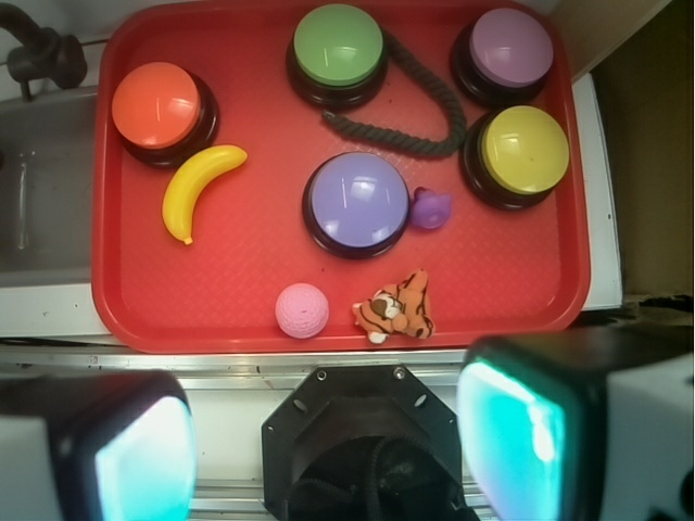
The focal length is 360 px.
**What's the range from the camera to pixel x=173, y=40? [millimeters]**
308 mm

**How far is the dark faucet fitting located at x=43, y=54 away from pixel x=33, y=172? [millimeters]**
103 mm

